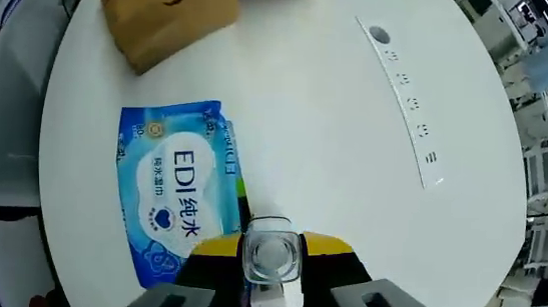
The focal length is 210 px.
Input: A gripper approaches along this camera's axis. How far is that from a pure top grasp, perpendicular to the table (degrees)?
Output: 12
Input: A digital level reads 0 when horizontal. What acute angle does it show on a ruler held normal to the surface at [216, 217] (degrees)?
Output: 85
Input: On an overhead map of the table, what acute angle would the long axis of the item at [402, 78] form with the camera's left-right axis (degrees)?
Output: 76
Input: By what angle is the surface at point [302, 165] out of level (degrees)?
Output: 0
